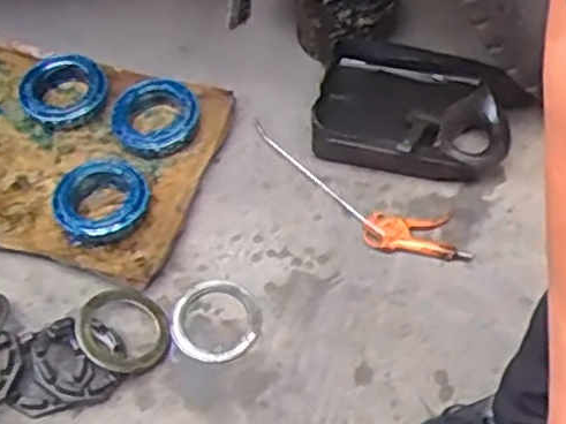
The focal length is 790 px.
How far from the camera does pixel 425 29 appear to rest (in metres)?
1.449

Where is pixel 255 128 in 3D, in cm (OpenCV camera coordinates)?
(-4.5, -13.6, 128.6)

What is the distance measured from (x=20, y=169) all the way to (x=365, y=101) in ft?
1.867

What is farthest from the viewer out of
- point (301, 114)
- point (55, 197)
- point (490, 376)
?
point (301, 114)

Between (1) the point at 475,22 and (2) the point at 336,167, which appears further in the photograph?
(2) the point at 336,167

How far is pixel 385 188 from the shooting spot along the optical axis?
121.7cm

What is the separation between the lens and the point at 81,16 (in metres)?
1.312

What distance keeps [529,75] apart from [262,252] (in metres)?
0.471

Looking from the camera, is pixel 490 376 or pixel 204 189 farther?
pixel 204 189

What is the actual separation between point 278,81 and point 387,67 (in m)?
0.187

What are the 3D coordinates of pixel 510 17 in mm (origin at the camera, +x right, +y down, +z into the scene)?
(303, -259, 1047)

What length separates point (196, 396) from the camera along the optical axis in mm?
1033

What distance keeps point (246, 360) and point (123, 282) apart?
208 millimetres

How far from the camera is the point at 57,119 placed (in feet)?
4.176

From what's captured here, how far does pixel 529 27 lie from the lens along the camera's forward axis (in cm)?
106.0

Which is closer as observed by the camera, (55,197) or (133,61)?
(55,197)

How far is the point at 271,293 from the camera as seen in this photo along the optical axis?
1117mm

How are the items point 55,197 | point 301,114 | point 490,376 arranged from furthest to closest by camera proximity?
point 301,114 → point 55,197 → point 490,376

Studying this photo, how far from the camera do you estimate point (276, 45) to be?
57.46 inches

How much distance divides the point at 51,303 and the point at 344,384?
1.388 ft

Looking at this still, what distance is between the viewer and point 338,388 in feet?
3.401

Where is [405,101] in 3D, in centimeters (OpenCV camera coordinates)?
(20.3, -18.3, 130.6)

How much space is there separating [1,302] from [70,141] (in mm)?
305
